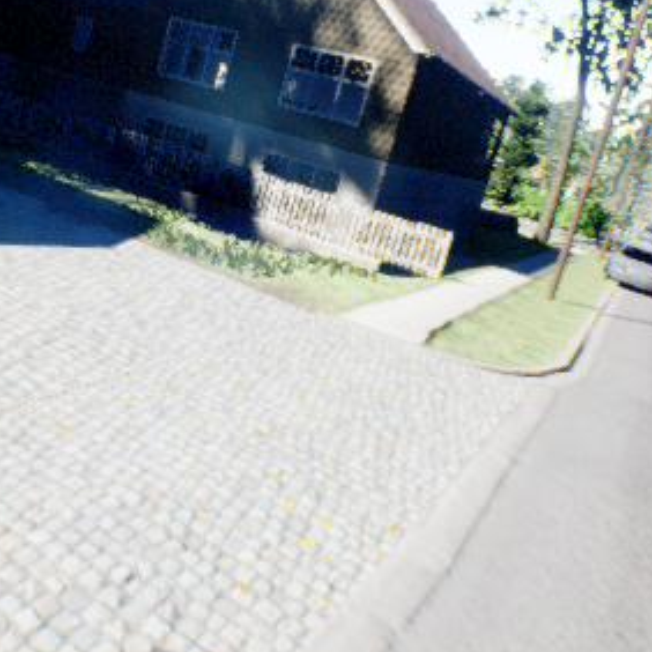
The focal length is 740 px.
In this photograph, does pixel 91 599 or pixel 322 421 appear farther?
pixel 322 421

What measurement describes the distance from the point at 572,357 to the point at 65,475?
1162cm

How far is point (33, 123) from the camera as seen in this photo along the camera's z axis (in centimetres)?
2396

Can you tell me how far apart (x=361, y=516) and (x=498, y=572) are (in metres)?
1.12

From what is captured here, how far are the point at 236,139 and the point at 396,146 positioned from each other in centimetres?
530

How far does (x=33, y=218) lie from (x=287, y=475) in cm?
875

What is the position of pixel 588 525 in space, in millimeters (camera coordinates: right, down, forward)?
(2443, 1819, 8008)

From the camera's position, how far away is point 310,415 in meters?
8.21

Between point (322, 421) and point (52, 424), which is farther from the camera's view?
point (322, 421)

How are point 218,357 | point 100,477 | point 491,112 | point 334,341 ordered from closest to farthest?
1. point 100,477
2. point 218,357
3. point 334,341
4. point 491,112

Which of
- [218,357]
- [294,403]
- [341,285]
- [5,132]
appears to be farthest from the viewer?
[5,132]

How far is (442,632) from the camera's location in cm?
554

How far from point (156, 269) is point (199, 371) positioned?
4.26m

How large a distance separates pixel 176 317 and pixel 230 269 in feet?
12.9

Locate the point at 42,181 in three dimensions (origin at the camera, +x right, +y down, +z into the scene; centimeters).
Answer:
(-662, -335, 1628)

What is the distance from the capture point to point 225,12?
76.4ft

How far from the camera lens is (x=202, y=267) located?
13521 mm

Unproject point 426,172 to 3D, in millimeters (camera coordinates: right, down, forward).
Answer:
(3443, -5483, 26096)

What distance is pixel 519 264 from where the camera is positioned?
91.1 feet

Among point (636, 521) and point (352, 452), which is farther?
point (636, 521)

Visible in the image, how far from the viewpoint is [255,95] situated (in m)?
23.3

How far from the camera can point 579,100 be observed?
4145 centimetres

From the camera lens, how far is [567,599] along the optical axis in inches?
257
